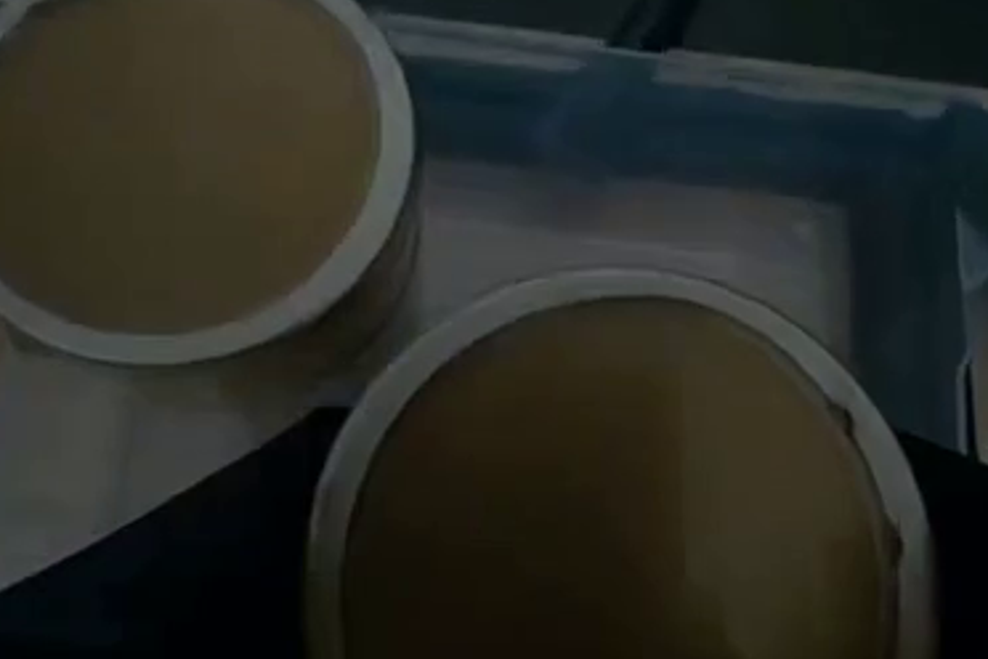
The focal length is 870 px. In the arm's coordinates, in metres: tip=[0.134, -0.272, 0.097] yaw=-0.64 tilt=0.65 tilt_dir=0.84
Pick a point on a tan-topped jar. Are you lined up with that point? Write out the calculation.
Tan-topped jar: pixel (612, 530)
Where the gripper would land, going straight down: (606, 440)
Offset right in the picture ≈ -0.004 m
Offset up in the picture ≈ -0.012 m
Picture right, in the arm's axes = (cos(yaw), sin(yaw)) = (cos(-0.64), sin(-0.64)) = (0.802, -0.597)
Picture up, in the arm's axes = (-sin(yaw), cos(yaw)) = (0.597, 0.802)
Move = offset right × picture right + offset up × picture up = -0.004 × (0.802, -0.597) + (-0.012) × (0.597, 0.802) = (-0.010, -0.007) m
New position = tip + move = (0.134, -0.272) + (-0.010, -0.007) = (0.124, -0.279) m
Distance to move = √((-0.010)² + (-0.007)²) = 0.012 m
Lined up (within 0.02 m)? 0.012 < 0.02, so yes
